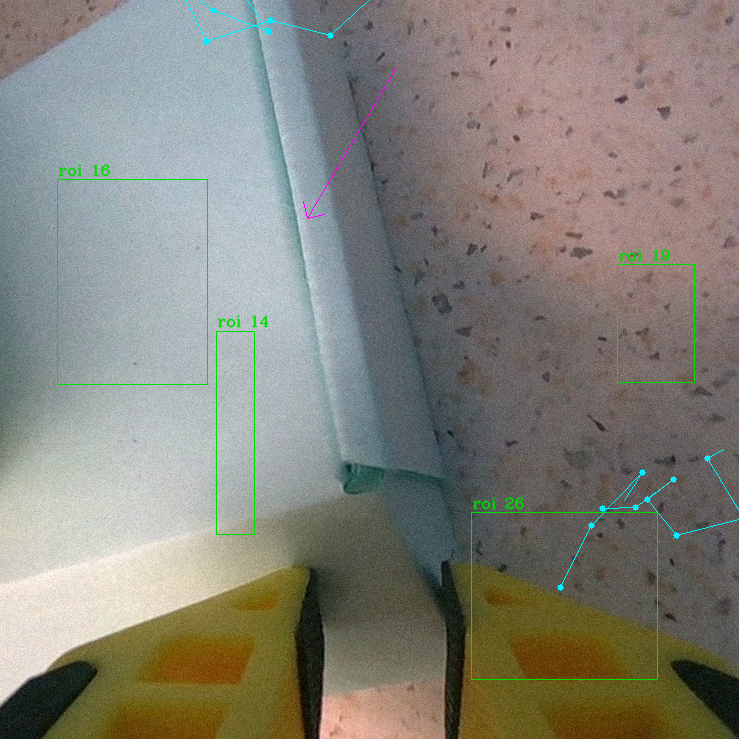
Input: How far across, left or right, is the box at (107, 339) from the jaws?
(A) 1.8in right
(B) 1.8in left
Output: B
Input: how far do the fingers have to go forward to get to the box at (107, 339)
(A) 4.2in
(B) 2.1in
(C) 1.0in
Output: C
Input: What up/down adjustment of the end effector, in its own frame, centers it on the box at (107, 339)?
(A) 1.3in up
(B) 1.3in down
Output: A
